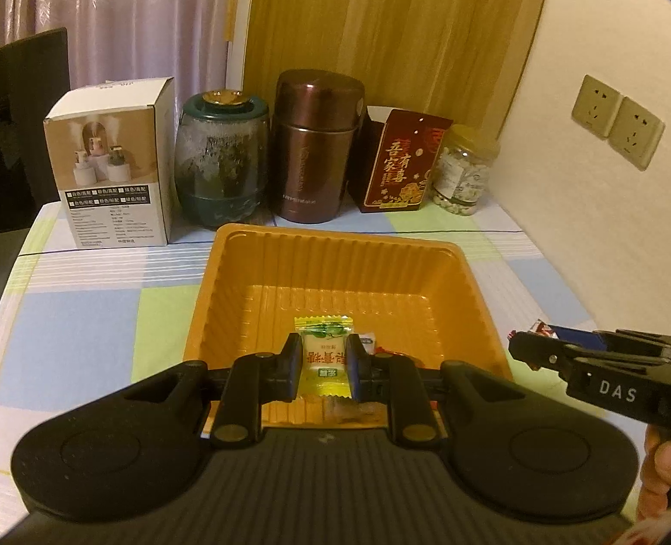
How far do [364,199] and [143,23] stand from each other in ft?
3.64

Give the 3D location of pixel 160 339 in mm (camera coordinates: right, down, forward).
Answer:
(-172, 67, 280)

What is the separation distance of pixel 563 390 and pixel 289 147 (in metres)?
0.47

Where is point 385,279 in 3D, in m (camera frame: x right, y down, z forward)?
(0.058, 0.008, 0.370)

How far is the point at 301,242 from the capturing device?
13.14 inches

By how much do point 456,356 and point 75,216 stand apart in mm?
465

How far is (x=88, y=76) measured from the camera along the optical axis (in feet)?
2.54

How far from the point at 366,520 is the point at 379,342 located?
299 mm

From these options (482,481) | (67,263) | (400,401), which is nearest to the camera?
(482,481)

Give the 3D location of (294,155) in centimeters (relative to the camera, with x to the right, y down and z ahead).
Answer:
(-5.1, -14.6, 38.3)

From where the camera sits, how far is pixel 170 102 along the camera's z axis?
0.988ft

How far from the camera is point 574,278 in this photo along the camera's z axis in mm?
459

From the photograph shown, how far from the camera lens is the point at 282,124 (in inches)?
14.24

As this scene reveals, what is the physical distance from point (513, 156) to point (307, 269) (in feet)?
1.64

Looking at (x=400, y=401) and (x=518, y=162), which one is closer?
(x=400, y=401)

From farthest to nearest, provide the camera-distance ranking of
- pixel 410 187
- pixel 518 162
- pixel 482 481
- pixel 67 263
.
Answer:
pixel 518 162
pixel 410 187
pixel 67 263
pixel 482 481

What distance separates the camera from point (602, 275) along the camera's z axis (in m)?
0.40

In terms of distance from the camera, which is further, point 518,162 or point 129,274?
point 518,162

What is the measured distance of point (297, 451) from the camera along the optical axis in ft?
0.18

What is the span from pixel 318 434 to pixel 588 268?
0.57m

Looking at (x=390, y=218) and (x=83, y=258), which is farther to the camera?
(x=390, y=218)

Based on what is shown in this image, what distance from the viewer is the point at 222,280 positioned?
11.28 inches

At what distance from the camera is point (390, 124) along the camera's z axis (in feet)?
1.26
